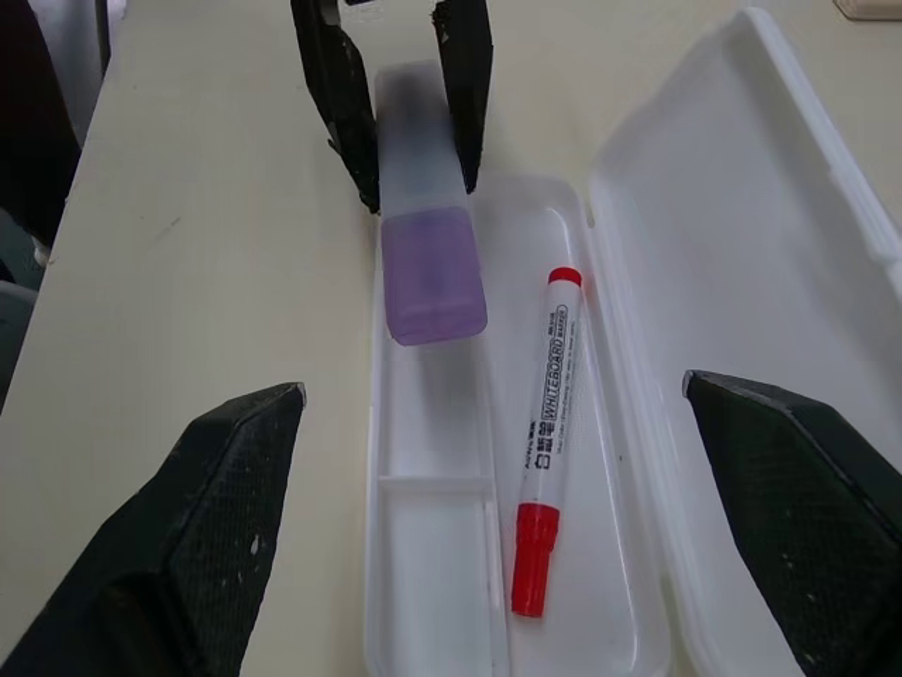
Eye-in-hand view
longest side of the marker at (546,459)	12.7 centimetres.
the marker at (546,459) width across	1.2 centimetres.
the marker at (546,459) observed depth	18.3 centimetres.
